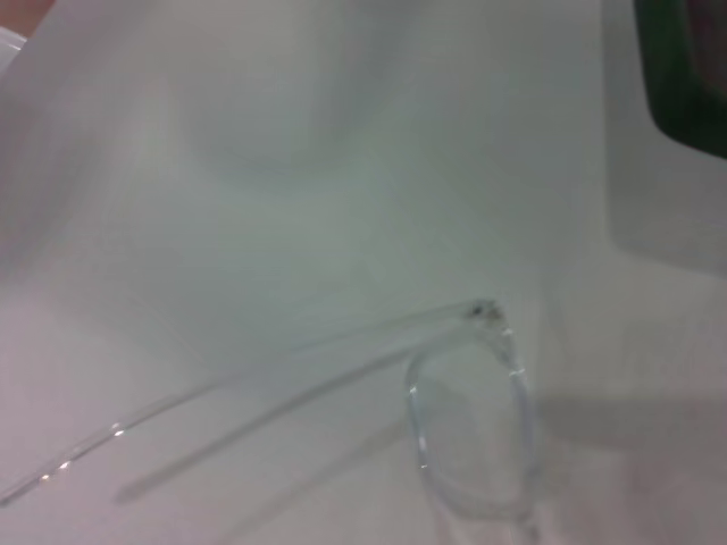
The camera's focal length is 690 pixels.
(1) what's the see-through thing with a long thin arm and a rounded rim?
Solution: a pair of glasses
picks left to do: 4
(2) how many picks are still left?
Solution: There are 4 picks left.
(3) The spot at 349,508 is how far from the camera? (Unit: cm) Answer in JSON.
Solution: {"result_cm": 24.4}
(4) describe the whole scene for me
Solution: A pair of clear-framed glasses lies on a pale, plain surface, partly cut off by the bottom edge. Part of a dark green object with a rounded corner shows at the top right, and soft shadows fall across the surface. The image is a bit blurry.
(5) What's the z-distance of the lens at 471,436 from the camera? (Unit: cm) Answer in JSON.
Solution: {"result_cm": 25.5}
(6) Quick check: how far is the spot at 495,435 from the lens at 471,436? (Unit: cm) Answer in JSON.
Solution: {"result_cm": 0.9}
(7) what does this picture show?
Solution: It shows part of a pair of transparent glasses on a whitish surface, with the corner of a dark green object at the top right.
